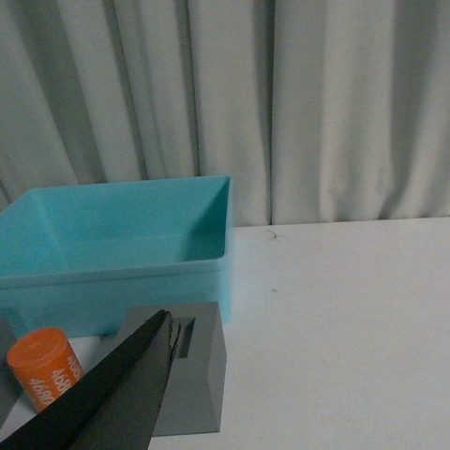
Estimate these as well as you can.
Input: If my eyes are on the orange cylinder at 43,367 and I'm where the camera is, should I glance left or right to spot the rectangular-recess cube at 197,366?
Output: Right
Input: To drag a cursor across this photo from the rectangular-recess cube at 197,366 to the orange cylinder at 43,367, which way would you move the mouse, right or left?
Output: Left
